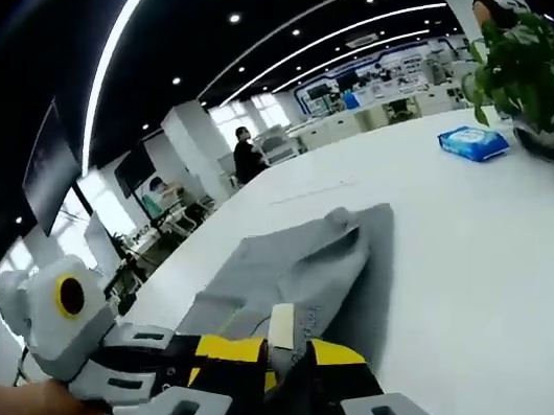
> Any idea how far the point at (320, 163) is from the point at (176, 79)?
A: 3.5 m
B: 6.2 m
A
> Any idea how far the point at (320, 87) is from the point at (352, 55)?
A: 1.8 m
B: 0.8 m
A
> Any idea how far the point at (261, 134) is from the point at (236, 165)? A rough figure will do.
0.5 m
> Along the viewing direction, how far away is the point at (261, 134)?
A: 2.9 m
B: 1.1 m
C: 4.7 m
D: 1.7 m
A
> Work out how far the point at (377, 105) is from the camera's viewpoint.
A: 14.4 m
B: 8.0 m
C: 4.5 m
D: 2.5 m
D
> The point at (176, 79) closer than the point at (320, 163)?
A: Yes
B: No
B
